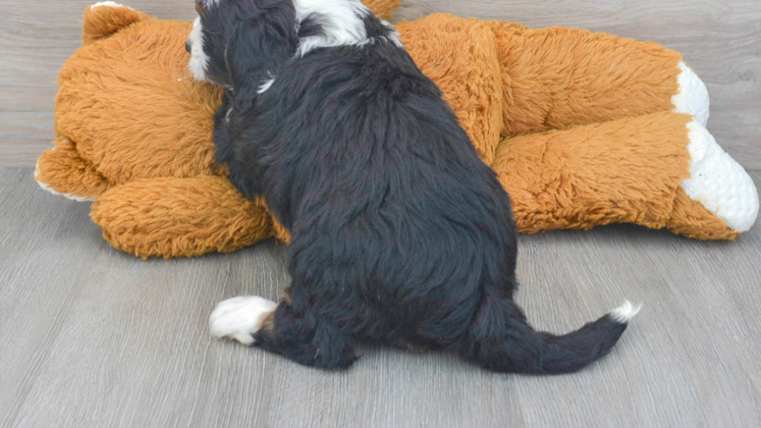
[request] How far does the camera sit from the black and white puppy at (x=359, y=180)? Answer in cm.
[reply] 77.4 cm
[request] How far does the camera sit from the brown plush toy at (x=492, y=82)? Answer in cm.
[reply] 94.8 cm
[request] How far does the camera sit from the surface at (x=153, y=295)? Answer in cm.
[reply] 87.2 cm
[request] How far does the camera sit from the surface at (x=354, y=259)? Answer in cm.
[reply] 75.5 cm
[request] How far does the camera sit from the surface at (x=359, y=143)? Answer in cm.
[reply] 78.5 cm
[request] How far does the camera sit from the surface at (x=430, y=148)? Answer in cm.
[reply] 78.8 cm
